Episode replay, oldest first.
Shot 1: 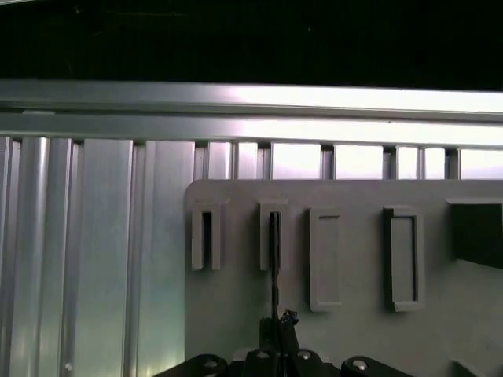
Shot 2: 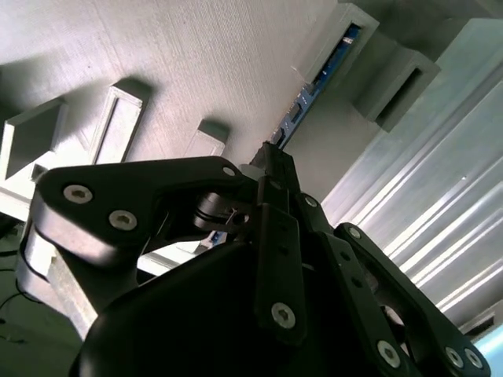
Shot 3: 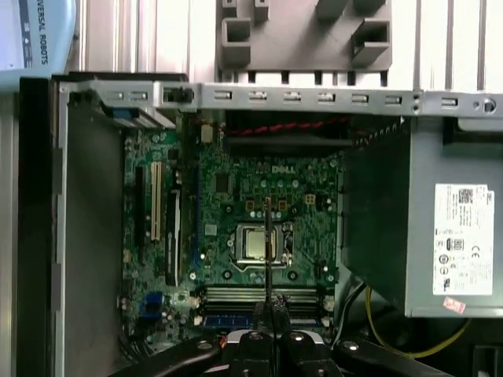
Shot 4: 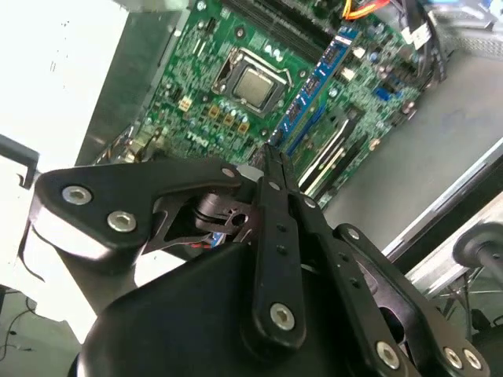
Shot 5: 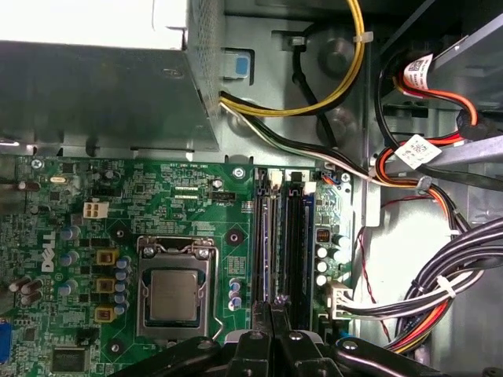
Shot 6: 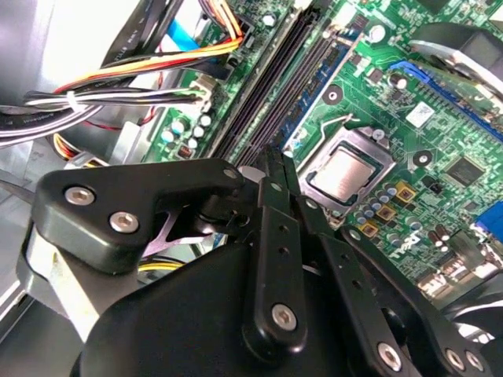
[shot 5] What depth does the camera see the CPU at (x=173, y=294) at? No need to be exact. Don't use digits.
eight inches
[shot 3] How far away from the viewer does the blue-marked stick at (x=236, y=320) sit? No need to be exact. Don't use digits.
thirteen inches
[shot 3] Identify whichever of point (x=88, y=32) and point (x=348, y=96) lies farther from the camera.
point (x=88, y=32)
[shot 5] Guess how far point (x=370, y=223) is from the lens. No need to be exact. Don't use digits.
nine inches
